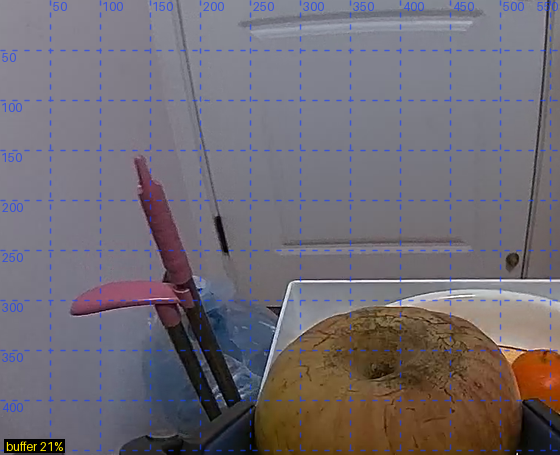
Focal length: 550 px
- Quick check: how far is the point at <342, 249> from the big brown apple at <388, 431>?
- ~127.8 cm
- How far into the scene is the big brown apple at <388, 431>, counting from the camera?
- ~10.9 cm
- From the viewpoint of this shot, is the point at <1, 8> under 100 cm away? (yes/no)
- Yes
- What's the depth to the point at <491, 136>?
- ~113.5 cm
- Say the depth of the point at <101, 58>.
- ~95.5 cm
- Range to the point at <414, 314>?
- ~14.2 cm
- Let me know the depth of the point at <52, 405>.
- ~78.0 cm
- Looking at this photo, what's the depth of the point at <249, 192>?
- ~133.5 cm
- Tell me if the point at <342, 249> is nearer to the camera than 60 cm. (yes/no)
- No
